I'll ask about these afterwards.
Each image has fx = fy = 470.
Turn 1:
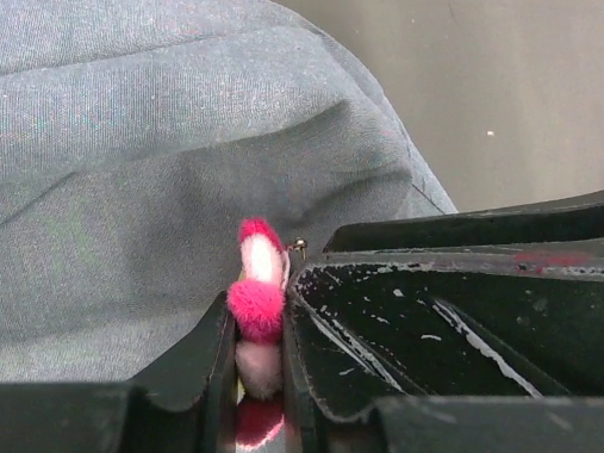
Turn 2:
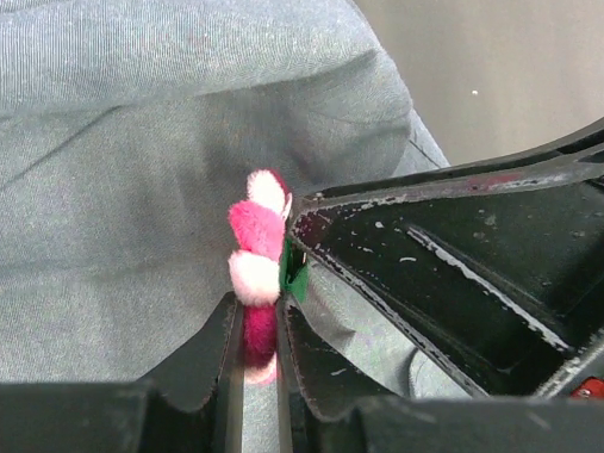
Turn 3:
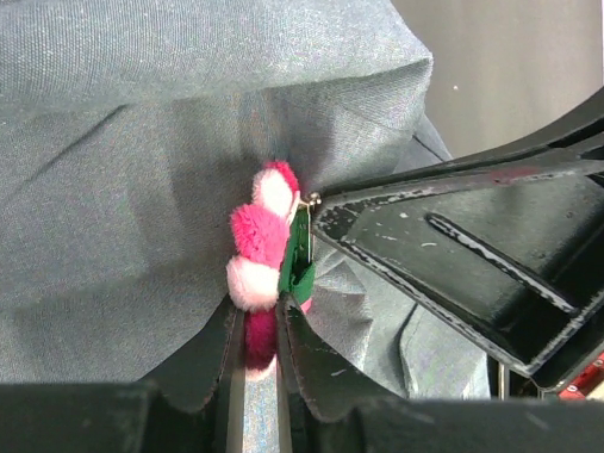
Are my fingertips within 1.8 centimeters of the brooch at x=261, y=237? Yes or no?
no
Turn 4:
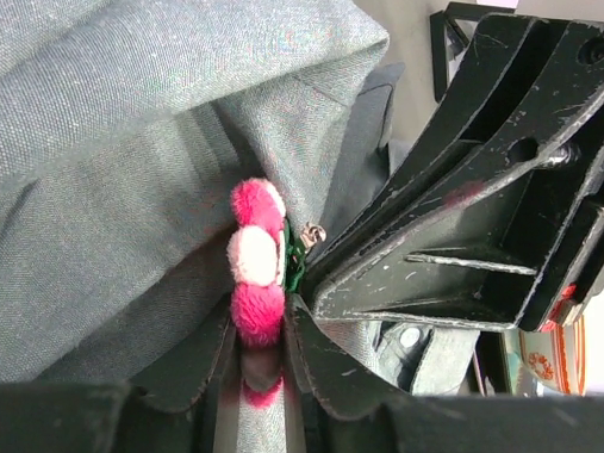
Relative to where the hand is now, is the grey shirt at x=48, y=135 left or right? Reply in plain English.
Left, I think.
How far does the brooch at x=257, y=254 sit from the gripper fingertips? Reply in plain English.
The gap is 4 centimeters.
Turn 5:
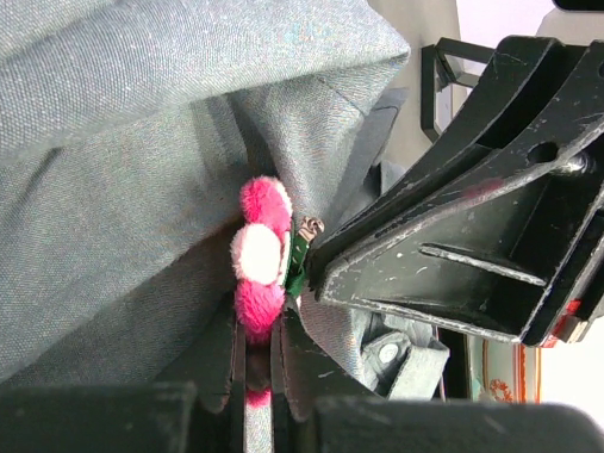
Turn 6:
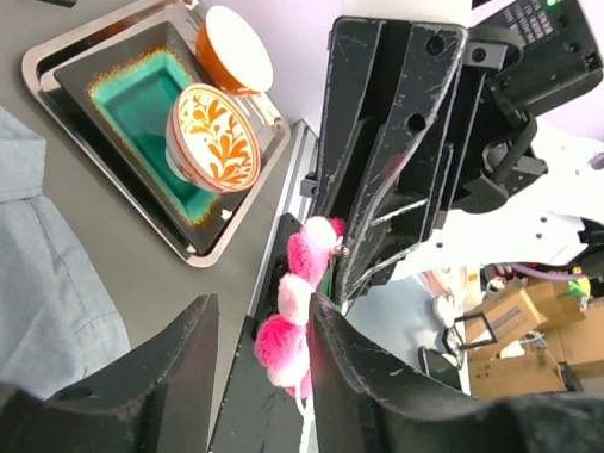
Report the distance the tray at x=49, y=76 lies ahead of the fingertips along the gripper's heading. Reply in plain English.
The tray at x=49, y=76: 29 centimeters.
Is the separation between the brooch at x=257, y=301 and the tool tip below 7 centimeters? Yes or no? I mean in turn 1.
yes
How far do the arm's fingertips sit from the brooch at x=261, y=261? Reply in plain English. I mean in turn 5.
About 4 centimeters.
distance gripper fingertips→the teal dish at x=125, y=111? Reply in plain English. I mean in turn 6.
The fingertips are 37 centimeters from the teal dish at x=125, y=111.
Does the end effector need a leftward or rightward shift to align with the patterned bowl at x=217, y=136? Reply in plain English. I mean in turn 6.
Pretty sure it's left.
